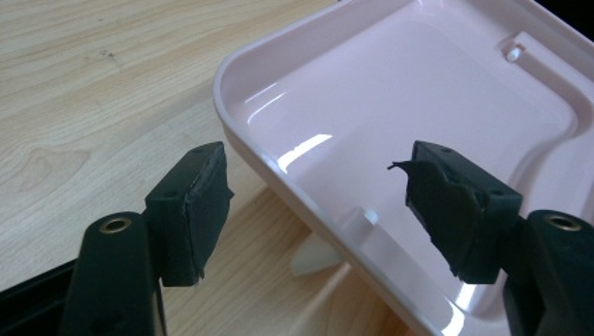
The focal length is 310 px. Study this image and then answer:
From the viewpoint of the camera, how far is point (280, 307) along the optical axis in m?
0.18

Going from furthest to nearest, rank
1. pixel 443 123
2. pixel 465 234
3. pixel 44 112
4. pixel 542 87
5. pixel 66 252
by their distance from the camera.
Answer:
1. pixel 542 87
2. pixel 443 123
3. pixel 44 112
4. pixel 66 252
5. pixel 465 234

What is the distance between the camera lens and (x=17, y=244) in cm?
15.4

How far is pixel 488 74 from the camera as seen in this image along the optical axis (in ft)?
0.82

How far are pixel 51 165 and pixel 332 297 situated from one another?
18.5 cm

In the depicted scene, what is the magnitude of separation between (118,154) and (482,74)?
0.913 feet

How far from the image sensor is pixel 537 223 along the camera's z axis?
0.07 m

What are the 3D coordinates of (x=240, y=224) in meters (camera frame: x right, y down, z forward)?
(-0.036, 0.036, 0.194)

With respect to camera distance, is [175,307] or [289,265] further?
[289,265]

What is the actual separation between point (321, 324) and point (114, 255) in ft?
0.52

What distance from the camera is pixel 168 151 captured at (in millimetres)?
195

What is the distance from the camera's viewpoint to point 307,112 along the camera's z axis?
0.629 feet

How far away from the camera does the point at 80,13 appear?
209 millimetres

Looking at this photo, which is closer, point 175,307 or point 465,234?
point 465,234

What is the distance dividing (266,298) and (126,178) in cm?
11.1

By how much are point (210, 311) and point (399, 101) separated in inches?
7.18

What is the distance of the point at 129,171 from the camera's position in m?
0.18

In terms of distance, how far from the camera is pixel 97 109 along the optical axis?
190 millimetres

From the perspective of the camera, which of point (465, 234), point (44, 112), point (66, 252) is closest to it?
point (465, 234)

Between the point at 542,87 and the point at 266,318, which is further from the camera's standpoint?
the point at 542,87

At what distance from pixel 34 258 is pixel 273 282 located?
127mm

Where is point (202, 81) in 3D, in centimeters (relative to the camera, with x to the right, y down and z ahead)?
(-6.9, -6.3, 22.1)

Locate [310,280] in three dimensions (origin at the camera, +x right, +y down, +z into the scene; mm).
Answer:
(8, 72, 196)
